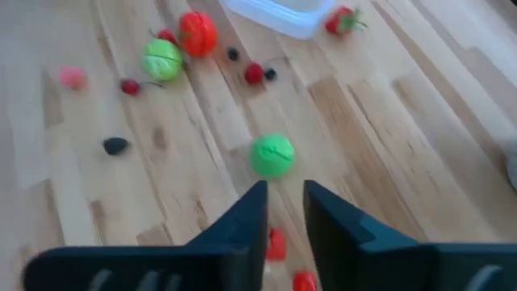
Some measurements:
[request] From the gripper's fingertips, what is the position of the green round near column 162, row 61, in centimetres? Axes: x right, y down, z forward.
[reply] (-13.6, -12.4, 21.6)
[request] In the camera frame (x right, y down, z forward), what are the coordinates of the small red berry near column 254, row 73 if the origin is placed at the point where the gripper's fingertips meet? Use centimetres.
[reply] (-2.2, -11.0, 21.9)
